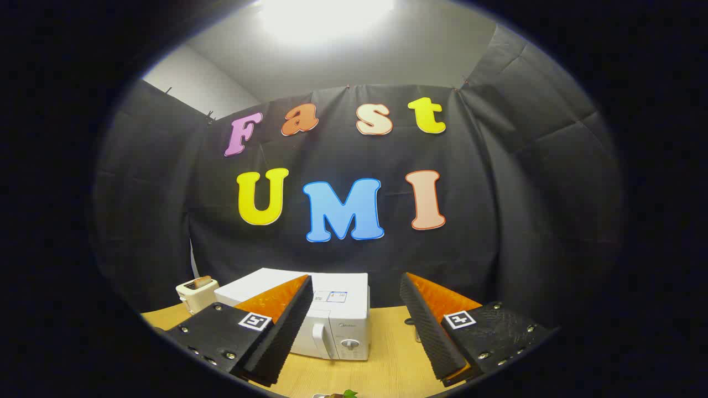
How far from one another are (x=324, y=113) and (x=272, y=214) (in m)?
0.657

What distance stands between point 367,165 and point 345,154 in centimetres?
12.0

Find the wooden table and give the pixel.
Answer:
(387,365)

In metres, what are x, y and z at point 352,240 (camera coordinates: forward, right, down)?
(0.745, -0.026, 0.163)

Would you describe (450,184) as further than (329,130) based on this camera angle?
No

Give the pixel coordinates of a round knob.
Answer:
[349, 343]

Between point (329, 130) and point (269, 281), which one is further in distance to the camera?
point (329, 130)

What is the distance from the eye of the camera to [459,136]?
0.710m

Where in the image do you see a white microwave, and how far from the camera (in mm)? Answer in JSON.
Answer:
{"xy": [332, 309], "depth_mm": 328}

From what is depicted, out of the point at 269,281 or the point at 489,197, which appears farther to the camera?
the point at 489,197

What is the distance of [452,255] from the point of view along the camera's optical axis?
665 millimetres

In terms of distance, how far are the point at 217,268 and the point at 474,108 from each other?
1781 mm

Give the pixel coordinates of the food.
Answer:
[345, 397]

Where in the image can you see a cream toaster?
(196, 293)

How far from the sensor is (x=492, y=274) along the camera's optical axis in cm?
57.0

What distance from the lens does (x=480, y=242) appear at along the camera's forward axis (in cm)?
62.5

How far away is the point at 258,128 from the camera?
2.871 ft

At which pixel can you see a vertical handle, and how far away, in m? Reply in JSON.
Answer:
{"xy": [319, 338], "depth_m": 0.264}

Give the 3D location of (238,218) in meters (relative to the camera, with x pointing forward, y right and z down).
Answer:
(0.807, -0.635, 0.075)

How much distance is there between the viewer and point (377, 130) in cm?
79.2

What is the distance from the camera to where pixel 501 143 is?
0.560 metres

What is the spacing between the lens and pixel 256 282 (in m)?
0.466

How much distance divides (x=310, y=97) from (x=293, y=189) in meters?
0.664
